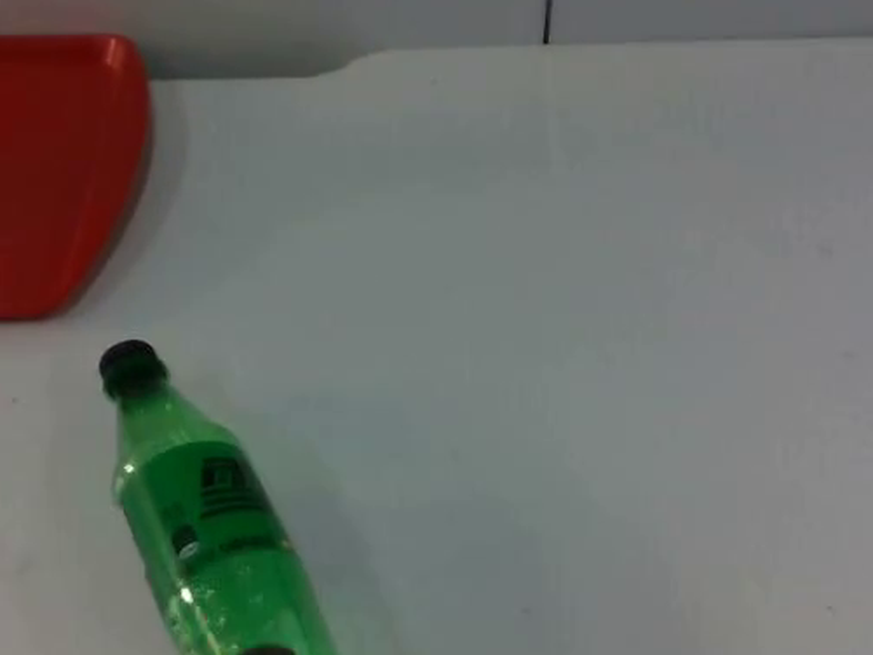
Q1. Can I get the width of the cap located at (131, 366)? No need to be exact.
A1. 3 centimeters.

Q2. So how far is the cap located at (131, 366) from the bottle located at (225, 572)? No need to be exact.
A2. 13 centimeters.

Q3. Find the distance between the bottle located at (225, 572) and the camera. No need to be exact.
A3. 40 centimeters.

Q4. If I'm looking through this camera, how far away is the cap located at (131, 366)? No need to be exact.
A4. 49 centimeters.

